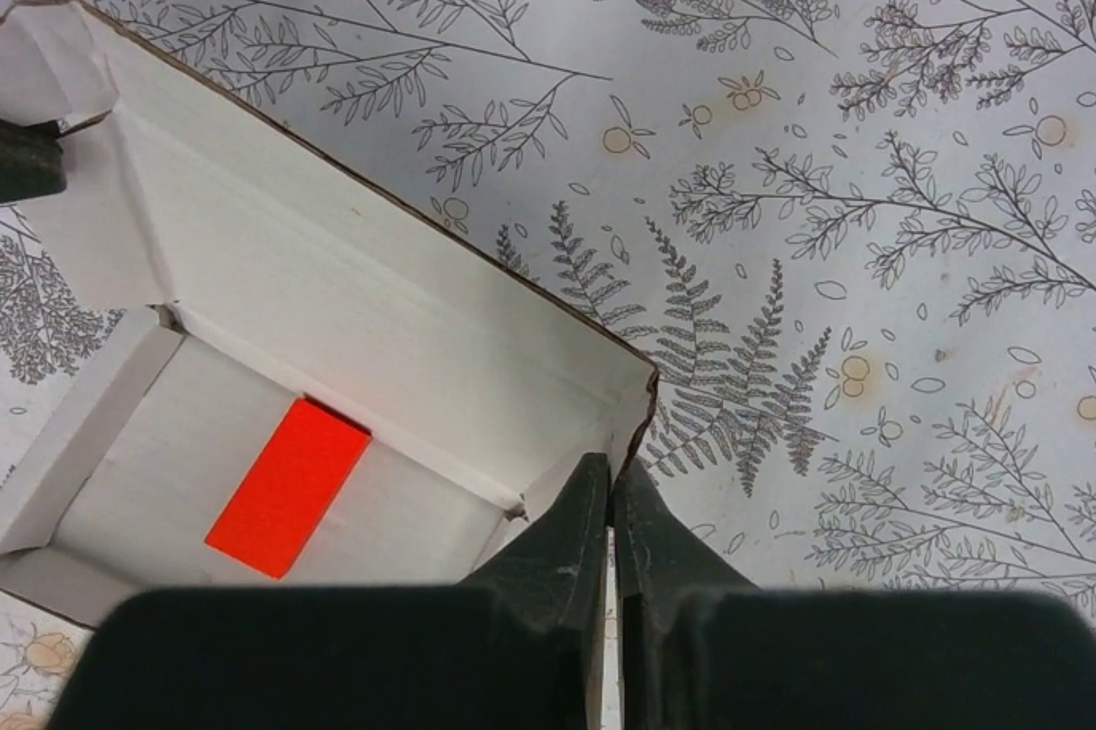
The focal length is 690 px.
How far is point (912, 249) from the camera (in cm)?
22.0
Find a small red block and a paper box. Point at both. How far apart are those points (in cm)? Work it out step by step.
Small red block: at (297, 475), depth ≈ 20.9 cm
Paper box: at (328, 300), depth ≈ 15.8 cm
Difference in the image plane ≈ 5.6 cm
Depth difference = 20.9 - 15.8 = 5.1 cm
Straight-line distance = √(difference in the image plane² + depth difference²) = √(5.6² + 5.1²) = 7.6 cm
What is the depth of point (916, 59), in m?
0.211
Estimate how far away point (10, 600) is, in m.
0.250
